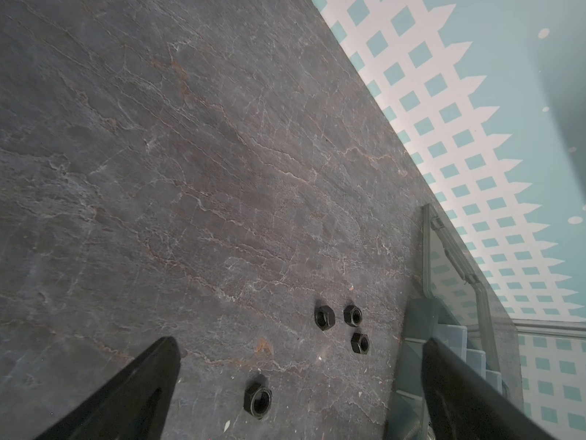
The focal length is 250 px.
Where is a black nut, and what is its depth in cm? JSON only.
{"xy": [259, 396], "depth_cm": 21.2}
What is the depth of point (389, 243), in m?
0.40
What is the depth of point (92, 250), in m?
0.17
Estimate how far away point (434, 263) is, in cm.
48.5
